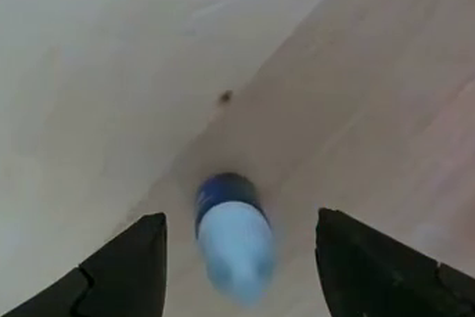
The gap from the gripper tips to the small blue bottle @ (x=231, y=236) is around 1.3 centimetres.
